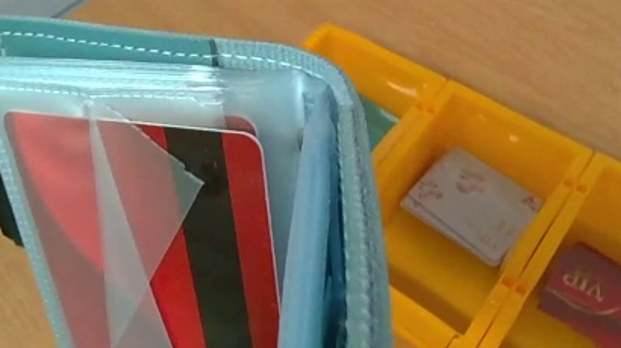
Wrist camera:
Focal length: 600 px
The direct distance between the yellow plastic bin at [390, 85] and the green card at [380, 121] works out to 3.4 centimetres.
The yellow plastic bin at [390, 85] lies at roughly 49.8 centimetres from the camera.
